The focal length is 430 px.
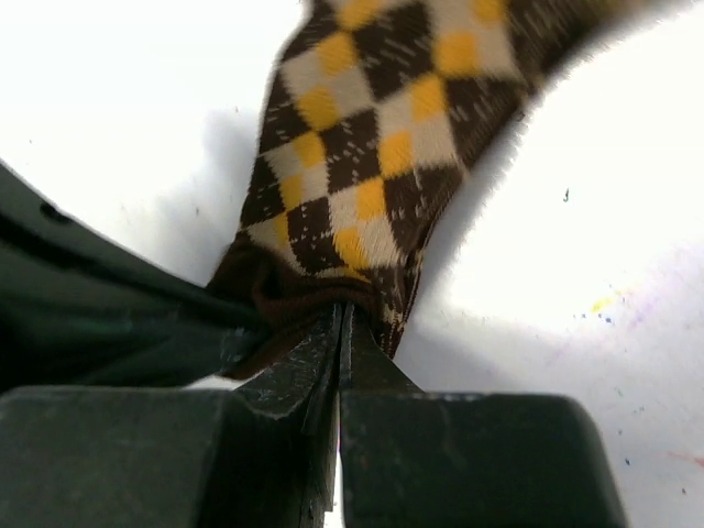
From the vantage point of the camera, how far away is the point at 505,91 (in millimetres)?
112

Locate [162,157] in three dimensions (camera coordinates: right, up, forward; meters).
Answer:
(-0.094, 0.049, 0.203)

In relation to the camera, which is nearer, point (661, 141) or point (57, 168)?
point (661, 141)

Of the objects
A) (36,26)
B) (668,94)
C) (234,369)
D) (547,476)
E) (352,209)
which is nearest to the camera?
(547,476)

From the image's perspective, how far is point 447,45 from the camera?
11.4 centimetres

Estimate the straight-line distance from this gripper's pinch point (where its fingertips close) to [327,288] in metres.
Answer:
0.011

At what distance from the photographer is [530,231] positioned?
122 millimetres

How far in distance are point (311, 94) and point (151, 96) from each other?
10.7 centimetres

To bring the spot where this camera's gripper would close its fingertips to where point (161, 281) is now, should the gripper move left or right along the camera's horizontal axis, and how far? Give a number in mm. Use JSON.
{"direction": "left", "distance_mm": 60}

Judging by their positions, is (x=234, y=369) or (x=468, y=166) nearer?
(x=468, y=166)

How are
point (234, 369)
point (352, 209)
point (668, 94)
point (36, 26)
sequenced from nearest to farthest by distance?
point (668, 94) → point (352, 209) → point (234, 369) → point (36, 26)

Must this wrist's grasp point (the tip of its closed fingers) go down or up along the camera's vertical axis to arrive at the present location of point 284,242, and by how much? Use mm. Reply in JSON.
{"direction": "up", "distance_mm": 25}

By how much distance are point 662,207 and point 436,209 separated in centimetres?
5.6

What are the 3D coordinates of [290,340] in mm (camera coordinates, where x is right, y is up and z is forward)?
(-25, -28, 156)

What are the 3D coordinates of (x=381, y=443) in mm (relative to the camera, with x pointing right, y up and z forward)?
(1, -13, 31)

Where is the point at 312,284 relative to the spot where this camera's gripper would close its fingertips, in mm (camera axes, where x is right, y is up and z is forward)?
(-11, 11, 1)

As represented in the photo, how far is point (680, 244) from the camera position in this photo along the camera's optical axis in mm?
104

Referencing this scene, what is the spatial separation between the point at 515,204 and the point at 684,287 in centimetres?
4.6

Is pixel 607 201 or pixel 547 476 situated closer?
pixel 547 476

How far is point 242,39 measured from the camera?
0.544ft

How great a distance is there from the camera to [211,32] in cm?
17.4

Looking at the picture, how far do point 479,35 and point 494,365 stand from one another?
94 millimetres

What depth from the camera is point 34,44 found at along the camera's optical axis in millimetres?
248

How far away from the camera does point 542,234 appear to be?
12.1cm

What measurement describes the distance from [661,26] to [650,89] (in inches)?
0.54

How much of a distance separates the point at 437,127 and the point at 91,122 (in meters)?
0.203

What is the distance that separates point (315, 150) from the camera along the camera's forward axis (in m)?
0.142
